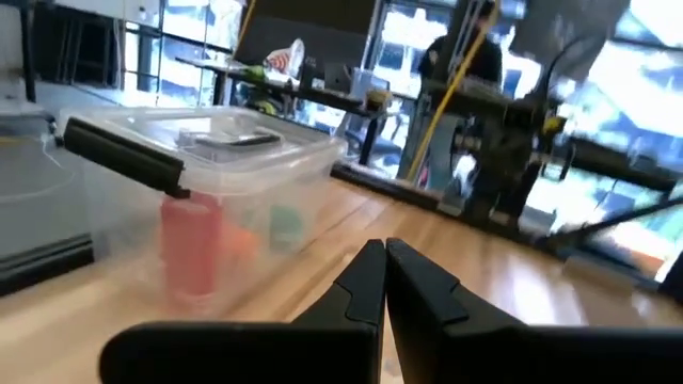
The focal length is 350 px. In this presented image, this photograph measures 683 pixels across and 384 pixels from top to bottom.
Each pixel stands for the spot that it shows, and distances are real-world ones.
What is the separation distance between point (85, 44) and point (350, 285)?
5070mm

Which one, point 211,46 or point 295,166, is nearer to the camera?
point 295,166

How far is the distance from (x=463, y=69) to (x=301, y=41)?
2.954 metres

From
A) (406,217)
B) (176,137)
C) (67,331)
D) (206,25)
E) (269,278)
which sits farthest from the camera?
(206,25)

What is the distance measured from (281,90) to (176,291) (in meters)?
2.213

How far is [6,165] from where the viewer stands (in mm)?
2034

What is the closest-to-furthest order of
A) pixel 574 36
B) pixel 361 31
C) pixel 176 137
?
pixel 176 137, pixel 574 36, pixel 361 31

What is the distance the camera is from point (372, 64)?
351.3 centimetres

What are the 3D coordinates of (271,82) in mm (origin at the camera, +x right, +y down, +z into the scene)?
(-513, -793, 2416)

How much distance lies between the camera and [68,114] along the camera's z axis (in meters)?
0.298

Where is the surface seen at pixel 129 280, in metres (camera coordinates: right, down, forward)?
(-0.218, 0.086, 0.346)

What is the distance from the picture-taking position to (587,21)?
113.4 centimetres

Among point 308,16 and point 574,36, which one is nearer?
point 574,36

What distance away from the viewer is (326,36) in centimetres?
351.0

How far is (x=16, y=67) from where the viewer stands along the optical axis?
311.0 centimetres

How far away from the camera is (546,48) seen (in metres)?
1.078

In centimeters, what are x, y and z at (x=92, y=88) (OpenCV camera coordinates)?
(-296.7, -126.6, 401.0)

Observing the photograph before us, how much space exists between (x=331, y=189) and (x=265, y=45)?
3442mm

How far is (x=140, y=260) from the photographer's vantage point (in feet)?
1.082

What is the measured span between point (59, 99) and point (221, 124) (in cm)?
399.0

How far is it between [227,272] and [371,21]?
353.2cm

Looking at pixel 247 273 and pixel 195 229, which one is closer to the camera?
pixel 195 229

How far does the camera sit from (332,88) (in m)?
2.425
